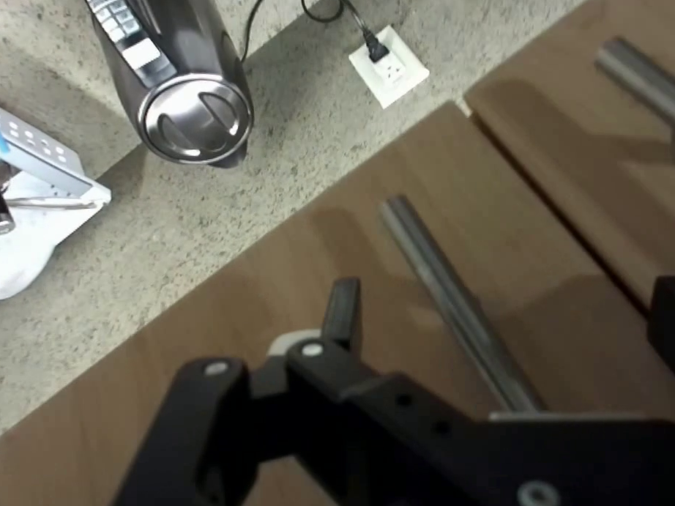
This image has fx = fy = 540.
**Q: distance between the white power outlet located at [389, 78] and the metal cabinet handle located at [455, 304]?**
55 centimetres

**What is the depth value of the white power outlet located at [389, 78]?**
68 centimetres

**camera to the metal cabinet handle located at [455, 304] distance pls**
18 centimetres

